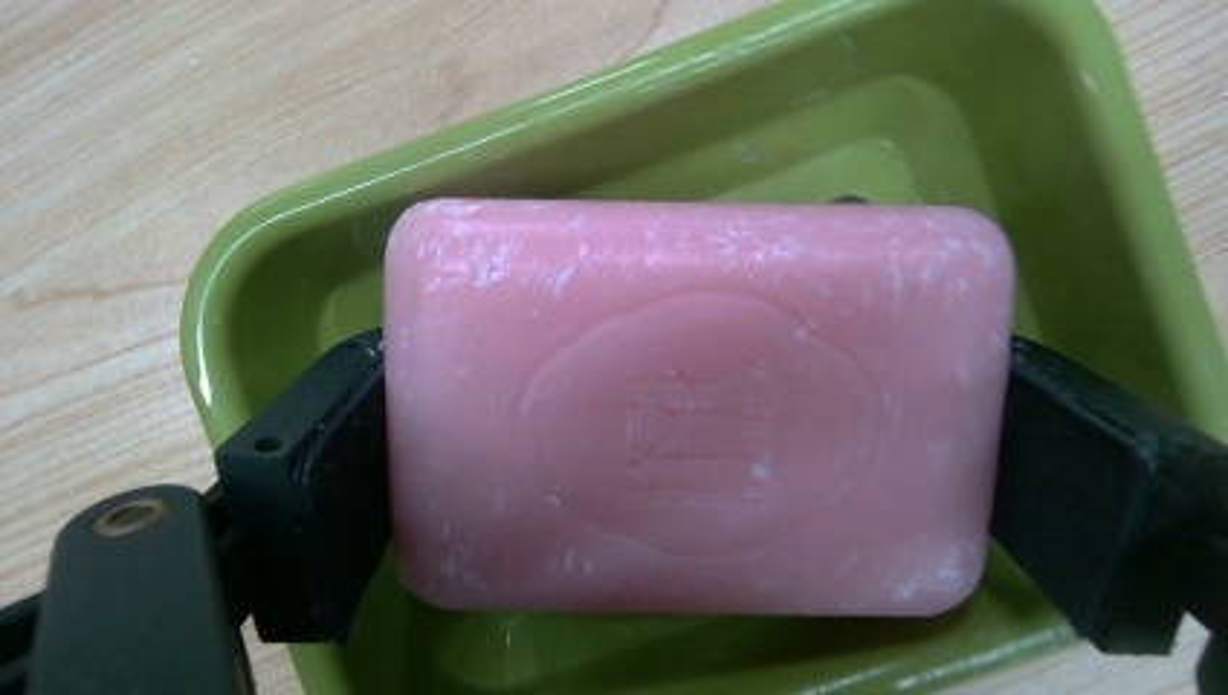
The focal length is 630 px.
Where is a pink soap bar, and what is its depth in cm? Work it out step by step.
Pixel: (696, 380)
Opposite edges: (390, 403), (1001, 412)
Size in pixels = sqrt((1001 - 390)^2 + (412 - 403)^2) = 611 px
Real size ≈ 7.0 cm
Depth = focal length * real size / size in pixels = 630 * 7.0 / 611 = 7.2 cm
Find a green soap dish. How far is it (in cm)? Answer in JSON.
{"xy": [893, 102], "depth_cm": 9.6}
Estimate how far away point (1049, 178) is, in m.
0.084
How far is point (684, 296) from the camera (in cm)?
6.7
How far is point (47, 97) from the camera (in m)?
0.119
